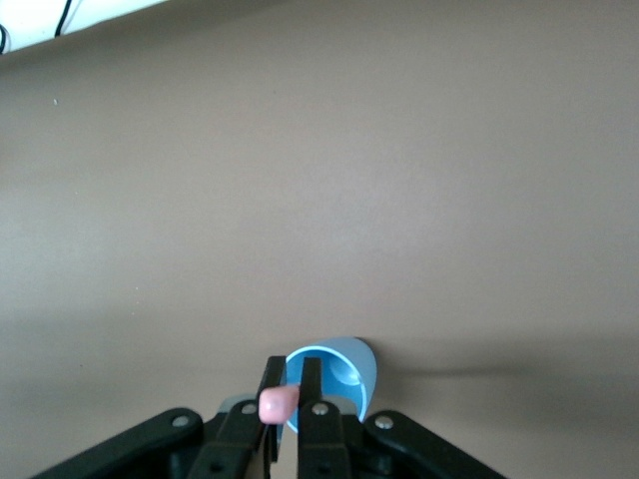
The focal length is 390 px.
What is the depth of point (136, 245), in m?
0.509
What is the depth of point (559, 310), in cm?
35.0
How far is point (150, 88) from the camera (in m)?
0.511
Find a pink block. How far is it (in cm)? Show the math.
Location: (277, 404)
Endpoints: (279, 386), (279, 424)
Apparent size = 424 − 386 = 38 px
Actual size ≈ 1.2 cm
Depth = focal length × actual size / apparent size = 390 × 1.2 / 38 = 12.3 cm
